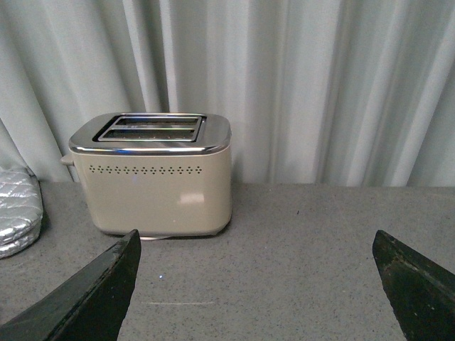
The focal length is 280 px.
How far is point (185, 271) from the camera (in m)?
0.443
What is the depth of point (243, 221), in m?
0.545
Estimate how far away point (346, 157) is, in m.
0.656
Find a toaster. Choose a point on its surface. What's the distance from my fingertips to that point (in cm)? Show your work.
Where the fingertips would meet: at (250, 237), depth ≈ 10.0 cm
Toaster: at (156, 174), depth ≈ 42.4 cm
Forward = object depth − fingertip depth = 42.4 − 10.0 = 32.4 cm
Right of the fingertips ≈ -11.4 cm
Down from the fingertips ≈ -2.2 cm
Distance = √(forward² + right² + down²) = √(32.4² + (-11.4)² + (-2.2)²) = 34.4 cm
